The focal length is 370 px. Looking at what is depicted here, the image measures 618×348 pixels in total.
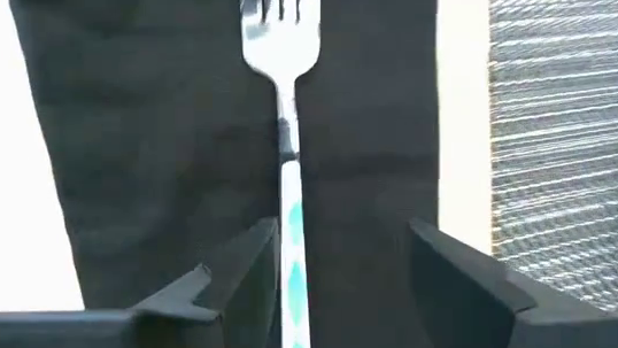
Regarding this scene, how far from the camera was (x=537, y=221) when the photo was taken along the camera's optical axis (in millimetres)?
158

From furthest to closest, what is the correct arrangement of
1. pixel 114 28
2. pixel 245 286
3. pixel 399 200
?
pixel 399 200, pixel 114 28, pixel 245 286

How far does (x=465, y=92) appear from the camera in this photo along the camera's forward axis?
0.14m

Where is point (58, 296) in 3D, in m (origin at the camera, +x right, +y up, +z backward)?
(-0.088, -0.043, -0.130)

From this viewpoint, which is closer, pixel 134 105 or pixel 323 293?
pixel 134 105

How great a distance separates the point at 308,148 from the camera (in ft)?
0.43

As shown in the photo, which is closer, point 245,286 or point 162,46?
point 245,286

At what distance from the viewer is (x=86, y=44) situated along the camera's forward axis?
113 millimetres

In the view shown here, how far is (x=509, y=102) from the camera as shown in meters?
0.14

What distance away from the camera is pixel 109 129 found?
11.8cm

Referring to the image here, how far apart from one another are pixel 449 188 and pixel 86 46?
0.14m

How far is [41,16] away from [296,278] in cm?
11.6

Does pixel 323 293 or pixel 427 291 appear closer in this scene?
pixel 427 291

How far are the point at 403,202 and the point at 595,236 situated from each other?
3.84 inches

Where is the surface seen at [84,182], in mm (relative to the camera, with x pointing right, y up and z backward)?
(-73, -3, -120)

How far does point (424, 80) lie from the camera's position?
133mm

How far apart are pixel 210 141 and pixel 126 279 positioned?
0.06 meters

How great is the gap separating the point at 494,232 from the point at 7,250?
182 mm

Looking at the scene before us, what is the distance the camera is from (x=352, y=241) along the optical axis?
0.463 feet

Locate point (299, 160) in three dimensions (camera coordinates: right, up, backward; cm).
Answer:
(-0.3, 0.5, -12.9)

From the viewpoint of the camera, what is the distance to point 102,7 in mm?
112

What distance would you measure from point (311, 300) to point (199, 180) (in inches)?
2.40

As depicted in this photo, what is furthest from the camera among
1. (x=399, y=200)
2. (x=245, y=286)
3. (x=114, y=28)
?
(x=399, y=200)
